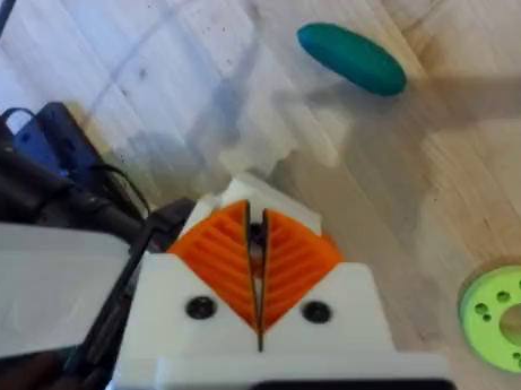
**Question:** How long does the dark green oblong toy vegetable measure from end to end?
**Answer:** 8.9 cm

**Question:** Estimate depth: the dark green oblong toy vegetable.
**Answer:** 30.9 cm

